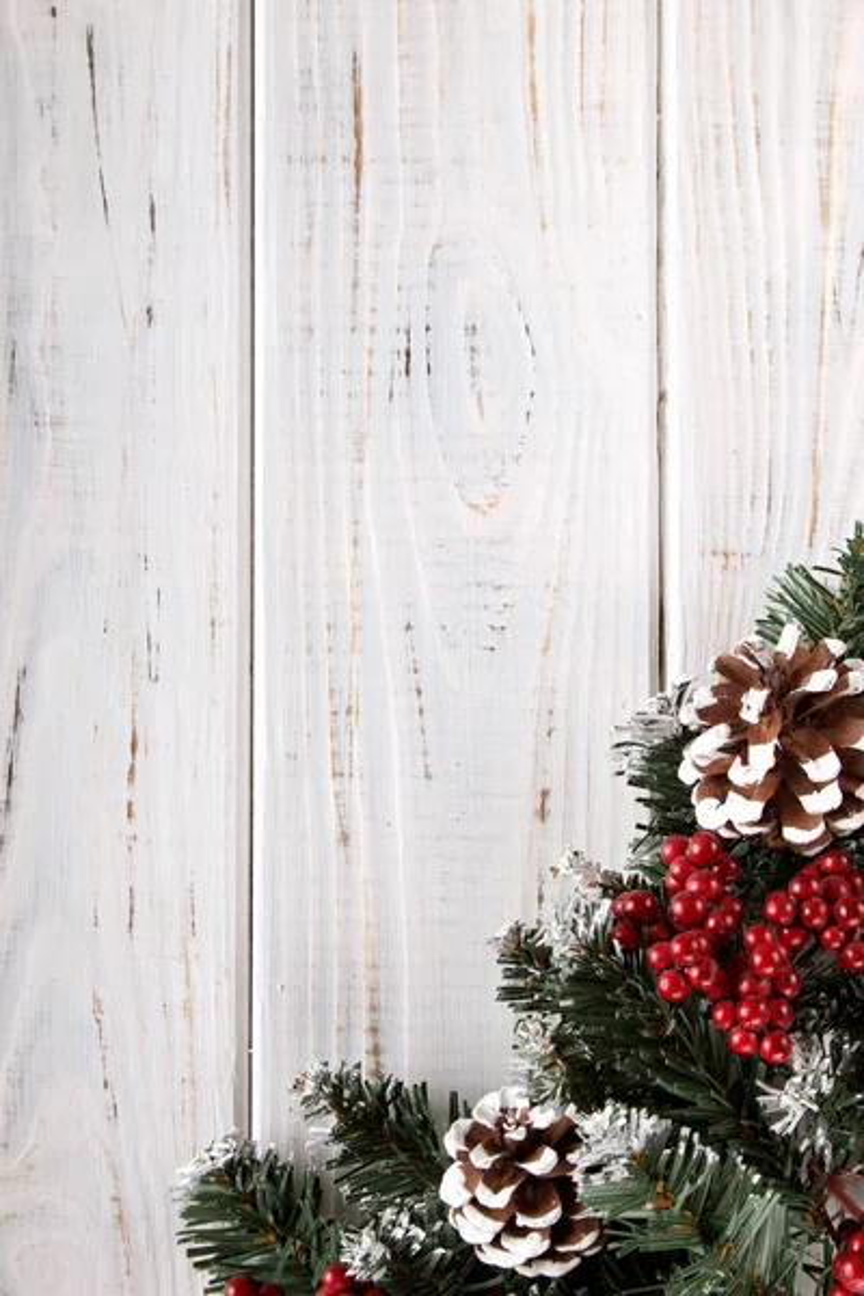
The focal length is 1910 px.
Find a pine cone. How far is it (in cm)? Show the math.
Position in the image: (519, 1186)
Endpoints: (484, 1098), (554, 1277)
Size in pixels = √((554 − 484)² + (1277 − 1098)²) = 192 px
Real size ≈ 5.1 cm
Depth = focal length × real size / size in pixels = 1910 × 5.1 / 192 = 50.7 cm
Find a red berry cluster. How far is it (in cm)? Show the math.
Position in the image: (685, 919)
Endpoints: (672, 1003), (698, 832)
Size in pixels = √((698 − 672)² + (1003 − 832)²) = 173 px
Real size ≈ 4.3 cm
Depth = focal length × real size / size in pixels = 1910 × 4.3 / 173 = 47.5 cm
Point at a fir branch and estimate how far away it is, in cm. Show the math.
Position in the image: (255, 1221)
Endpoints: (182, 1191), (335, 1253)
Size in pixels = √((335 − 182)² + (1253 − 1191)²) = 165 px
Real size ≈ 4.8 cm
Depth = focal length × real size / size in pixels = 1910 × 4.8 / 165 = 55.6 cm
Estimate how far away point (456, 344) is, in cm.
61.7
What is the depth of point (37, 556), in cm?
62.0
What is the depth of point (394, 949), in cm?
60.6
